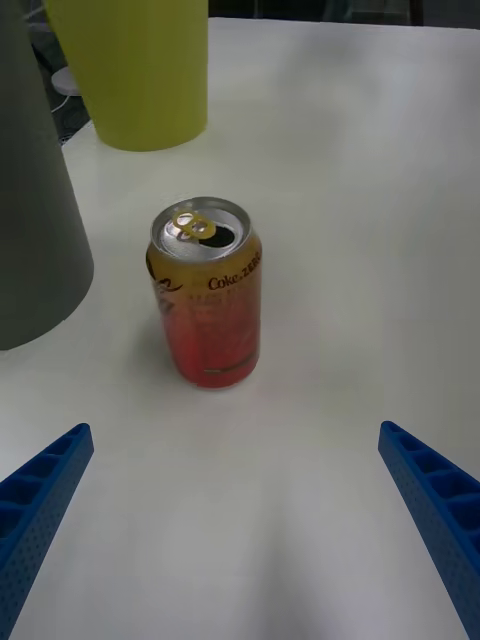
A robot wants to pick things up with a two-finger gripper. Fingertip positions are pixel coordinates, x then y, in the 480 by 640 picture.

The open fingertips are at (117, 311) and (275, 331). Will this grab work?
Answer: No

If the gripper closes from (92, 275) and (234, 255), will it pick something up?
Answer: No

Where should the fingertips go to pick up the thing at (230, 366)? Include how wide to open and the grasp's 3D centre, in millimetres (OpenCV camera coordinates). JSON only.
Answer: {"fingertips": [[135, 279], [278, 263]], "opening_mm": 85, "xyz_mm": [-18, -30, 232]}

